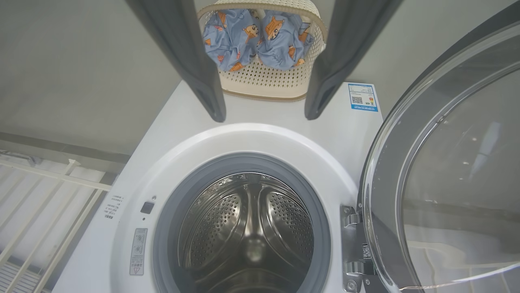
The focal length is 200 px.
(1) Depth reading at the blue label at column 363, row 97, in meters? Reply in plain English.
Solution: It's about 0.537 meters away.
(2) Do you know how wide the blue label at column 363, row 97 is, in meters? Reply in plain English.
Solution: It measures about 0.070 meters.
